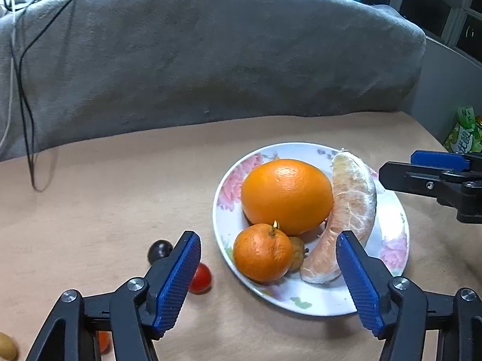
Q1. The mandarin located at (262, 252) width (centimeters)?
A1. roughly 4.0 centimeters

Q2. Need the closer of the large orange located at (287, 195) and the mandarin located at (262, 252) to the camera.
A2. the mandarin

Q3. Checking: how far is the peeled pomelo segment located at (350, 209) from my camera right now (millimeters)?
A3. roughly 181 millimeters

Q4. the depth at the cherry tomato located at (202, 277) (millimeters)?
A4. roughly 162 millimeters

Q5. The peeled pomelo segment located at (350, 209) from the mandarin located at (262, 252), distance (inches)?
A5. roughly 3.0 inches

